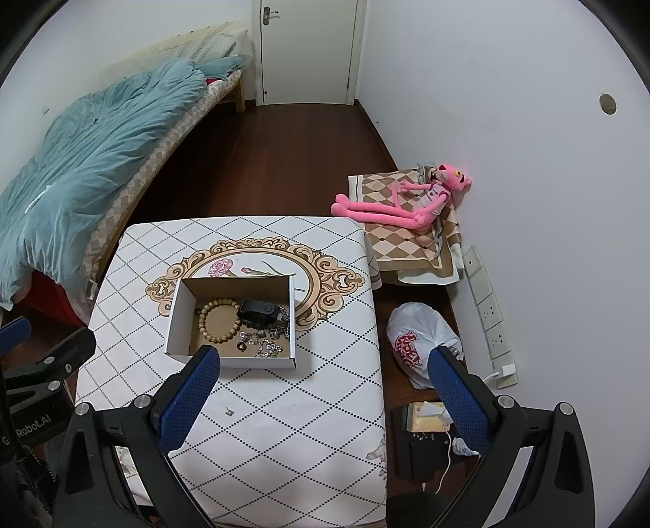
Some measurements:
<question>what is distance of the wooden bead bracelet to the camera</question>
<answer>About 0.377 m.</answer>
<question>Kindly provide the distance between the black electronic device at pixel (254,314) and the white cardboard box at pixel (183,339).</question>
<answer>About 0.123 m.</answer>
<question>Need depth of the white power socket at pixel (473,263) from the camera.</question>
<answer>About 0.679 m.</answer>
